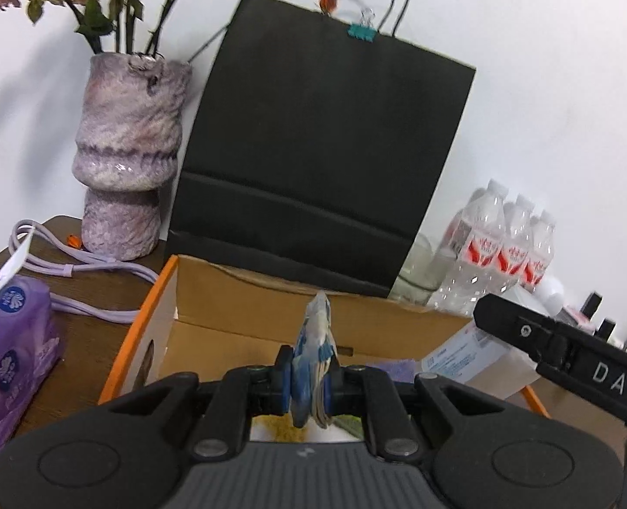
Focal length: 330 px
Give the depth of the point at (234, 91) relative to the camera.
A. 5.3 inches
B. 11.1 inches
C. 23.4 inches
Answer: B
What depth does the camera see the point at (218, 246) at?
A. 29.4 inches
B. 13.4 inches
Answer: B
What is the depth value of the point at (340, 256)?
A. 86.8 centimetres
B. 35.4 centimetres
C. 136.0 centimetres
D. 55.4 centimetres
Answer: B
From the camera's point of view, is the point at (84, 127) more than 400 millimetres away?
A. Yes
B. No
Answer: B
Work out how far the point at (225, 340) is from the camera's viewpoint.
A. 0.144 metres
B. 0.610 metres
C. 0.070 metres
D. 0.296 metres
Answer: D
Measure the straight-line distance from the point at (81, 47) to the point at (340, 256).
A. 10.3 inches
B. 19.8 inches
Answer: B
